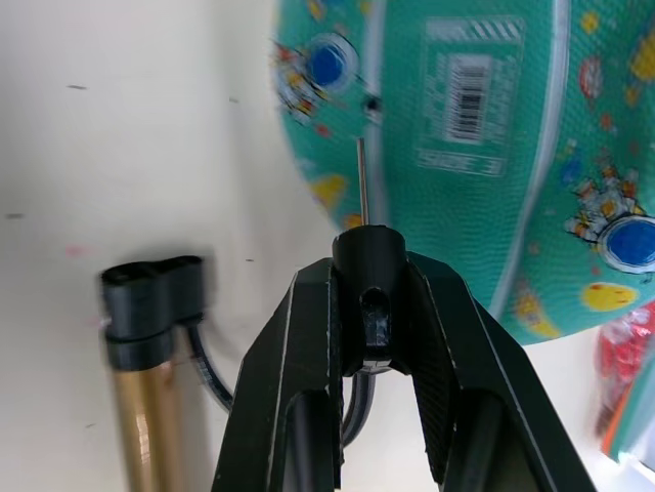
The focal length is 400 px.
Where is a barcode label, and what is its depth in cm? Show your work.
Location: (469, 69)
Edges: (461, 141), (471, 55)
Apparent size = sqrt((471 - 461)**2 + (141 - 55)**2) = 87 px
True size ~ 2.6 cm
Depth = focal length * true size / apparent size = 400 * 2.6 / 87 = 12.0 cm
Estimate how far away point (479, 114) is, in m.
0.128
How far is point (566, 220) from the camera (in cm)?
12.5
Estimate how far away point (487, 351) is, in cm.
6.5
